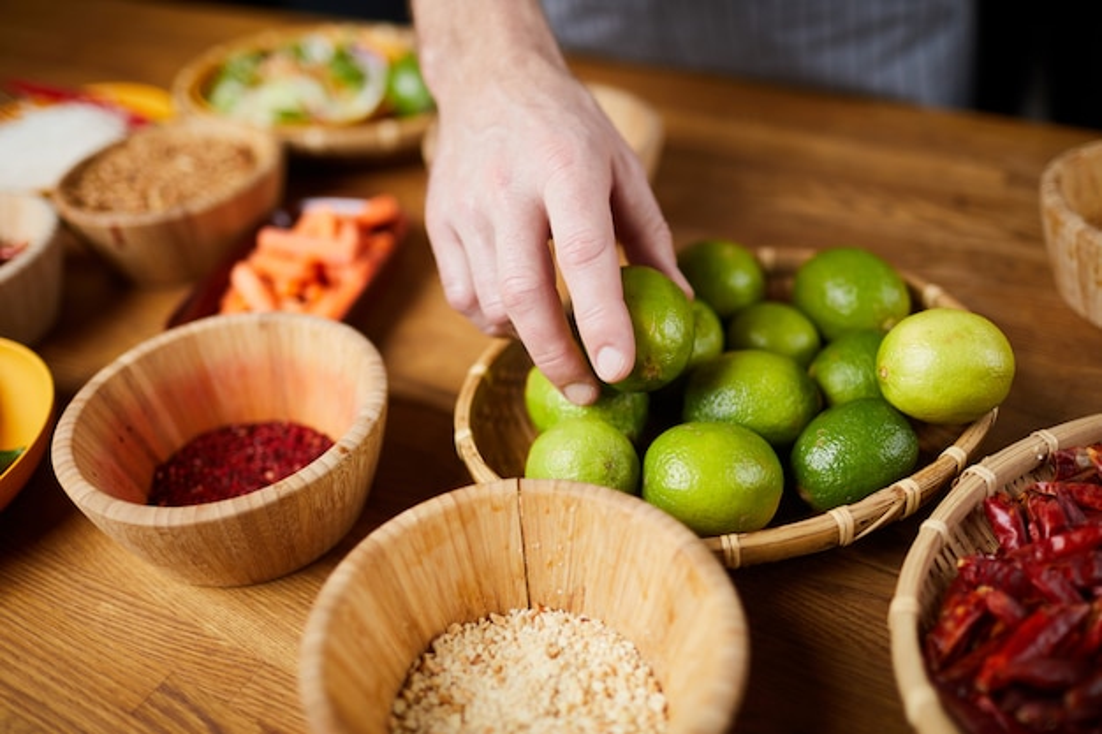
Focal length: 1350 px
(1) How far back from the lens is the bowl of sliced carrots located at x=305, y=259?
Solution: Somewhere near 720 millimeters.
